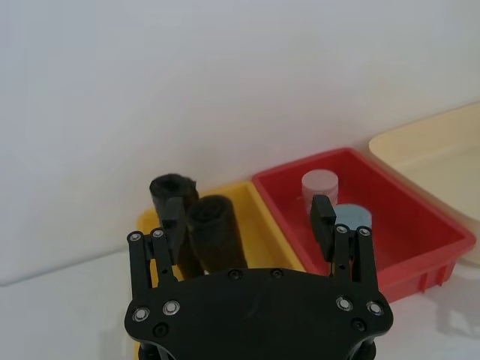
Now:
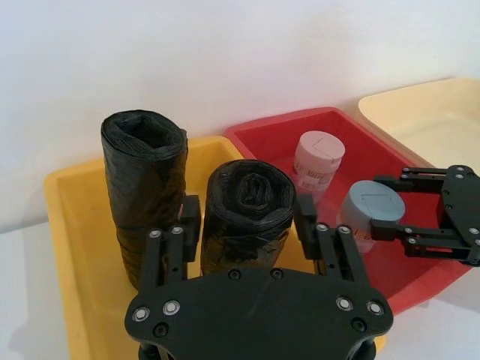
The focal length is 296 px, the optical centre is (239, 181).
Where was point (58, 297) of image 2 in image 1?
hidden
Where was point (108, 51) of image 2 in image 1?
[163, 141]
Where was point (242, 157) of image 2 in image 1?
[260, 195]
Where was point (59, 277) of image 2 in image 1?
hidden
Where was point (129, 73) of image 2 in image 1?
[177, 150]
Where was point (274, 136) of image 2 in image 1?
[293, 177]
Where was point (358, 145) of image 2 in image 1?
[368, 176]
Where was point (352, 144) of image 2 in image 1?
[364, 176]
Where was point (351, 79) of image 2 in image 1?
[358, 122]
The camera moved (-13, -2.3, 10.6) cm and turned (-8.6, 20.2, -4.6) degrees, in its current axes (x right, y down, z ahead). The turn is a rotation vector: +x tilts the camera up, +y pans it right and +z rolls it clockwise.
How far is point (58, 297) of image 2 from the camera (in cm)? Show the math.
Same point in image 1: hidden, so can't triangulate
Depth: about 25.7 cm
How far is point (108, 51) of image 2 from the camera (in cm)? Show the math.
Same point in image 1: (163, 141)
Lens distortion: small
Corrected for the turn = (163, 141) rotated by (8.6, -20.2, 4.6) degrees = (35, 70)
Parallax in x = 35 - 108 = -73 px
Pixels from centre = 35 - 239 = -204 px
Depth = (focal length * move right - pixels from centre * move ahead) / parallax = (296 * (-13) - (-204) * 10.6) / (-73) = (-3848 - (-2162.4)) / (-73) = -1685.6 / (-73) = 23.1 cm
